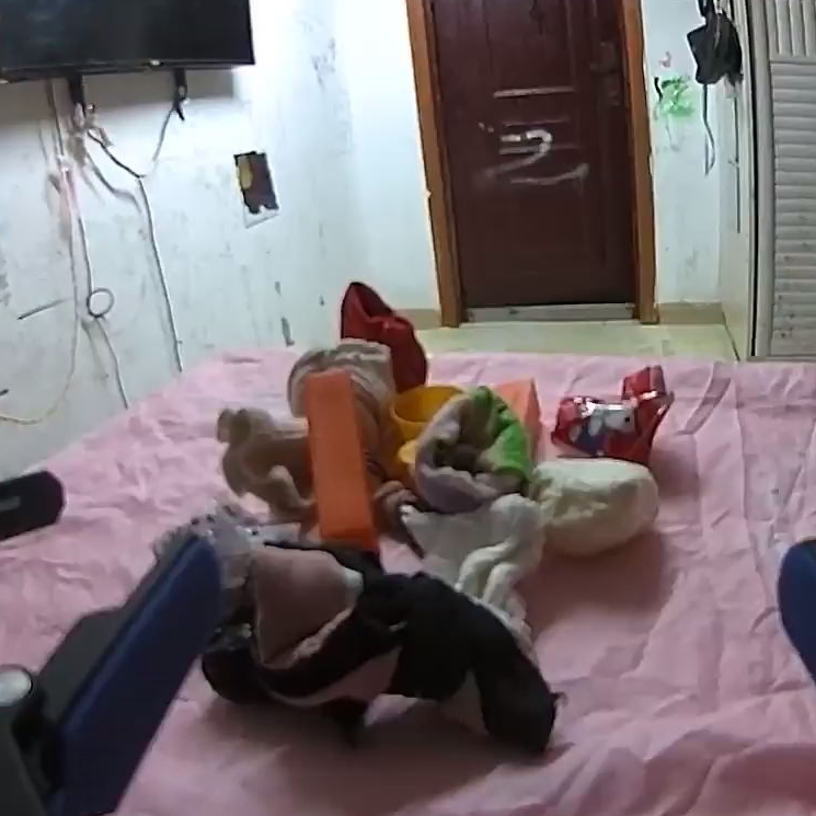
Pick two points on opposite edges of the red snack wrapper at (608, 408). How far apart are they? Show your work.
Physical size ≈ 5.5 cm
Opposite edges: (560, 402), (663, 416)
Size in the image = √((663 − 560)² + (416 − 402)²) = 104 px
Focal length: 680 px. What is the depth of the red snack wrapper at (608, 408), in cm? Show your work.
Distance from the camera = focal length × physical size ÷ size in the image = 680 × 5.5 ÷ 104 = 36.0 cm
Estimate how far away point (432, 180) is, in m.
2.68
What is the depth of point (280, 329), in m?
2.10
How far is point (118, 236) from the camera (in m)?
1.32
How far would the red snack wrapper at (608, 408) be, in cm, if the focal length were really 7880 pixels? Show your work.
Distance from the camera = focal length × physical size ÷ size in the image = 7880 × 5.5 ÷ 104 = 416.7 cm
